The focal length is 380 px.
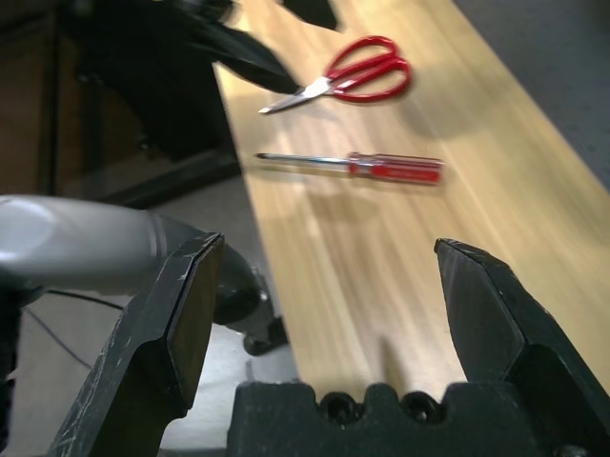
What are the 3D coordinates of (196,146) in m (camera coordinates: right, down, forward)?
(-0.310, -0.263, 1.170)

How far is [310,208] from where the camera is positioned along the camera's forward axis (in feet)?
1.180

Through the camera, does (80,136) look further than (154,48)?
Yes

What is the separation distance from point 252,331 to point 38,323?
33.71 inches

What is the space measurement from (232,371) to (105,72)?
2.543ft

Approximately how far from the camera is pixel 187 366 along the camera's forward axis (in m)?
0.092

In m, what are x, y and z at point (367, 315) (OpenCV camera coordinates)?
(0.058, 0.070, 0.308)

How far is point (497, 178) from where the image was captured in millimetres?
334

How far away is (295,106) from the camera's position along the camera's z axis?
41.7 cm

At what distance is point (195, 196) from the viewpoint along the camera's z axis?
3.849 feet

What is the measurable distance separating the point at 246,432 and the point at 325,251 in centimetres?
28.6

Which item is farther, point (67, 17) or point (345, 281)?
point (67, 17)

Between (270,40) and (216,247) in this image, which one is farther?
(270,40)

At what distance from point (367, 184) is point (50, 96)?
163.0 cm

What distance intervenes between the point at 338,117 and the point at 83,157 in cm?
120.9

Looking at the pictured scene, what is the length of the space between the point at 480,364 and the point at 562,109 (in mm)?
334

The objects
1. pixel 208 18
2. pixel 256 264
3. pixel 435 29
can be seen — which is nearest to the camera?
pixel 208 18

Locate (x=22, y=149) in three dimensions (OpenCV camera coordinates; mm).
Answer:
(-1016, -304, 1389)

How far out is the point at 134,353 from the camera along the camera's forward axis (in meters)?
0.076

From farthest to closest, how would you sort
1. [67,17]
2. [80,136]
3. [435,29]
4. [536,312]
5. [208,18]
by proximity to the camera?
[80,136] > [67,17] > [435,29] > [208,18] > [536,312]

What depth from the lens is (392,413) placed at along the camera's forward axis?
2.26 inches

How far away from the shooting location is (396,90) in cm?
39.3

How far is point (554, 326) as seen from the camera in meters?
0.081
